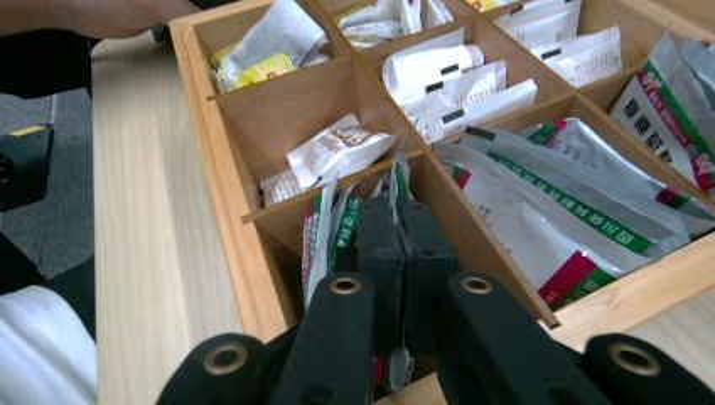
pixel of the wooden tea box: <228, 178>
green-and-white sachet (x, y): <341, 228>
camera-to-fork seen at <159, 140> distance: not visible
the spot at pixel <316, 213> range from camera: 0.124 metres
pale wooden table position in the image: <144, 235>
